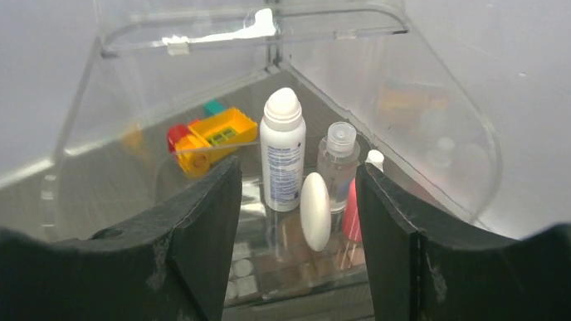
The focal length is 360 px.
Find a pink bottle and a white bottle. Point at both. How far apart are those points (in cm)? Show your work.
Pink bottle: pixel (351, 231), depth ≈ 37.6 cm
White bottle: pixel (283, 125), depth ≈ 31.6 cm
Difference across the image ≈ 13.0 cm
Depth difference = 37.6 - 31.6 = 6.0 cm
Total distance = √(difference across the image² + depth difference²) = √(13.0² + 6.0²) = 14.3 cm
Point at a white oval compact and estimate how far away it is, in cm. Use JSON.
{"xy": [314, 204], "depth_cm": 31.9}
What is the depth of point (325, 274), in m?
0.393
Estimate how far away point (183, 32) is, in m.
0.283
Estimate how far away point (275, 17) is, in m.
0.299
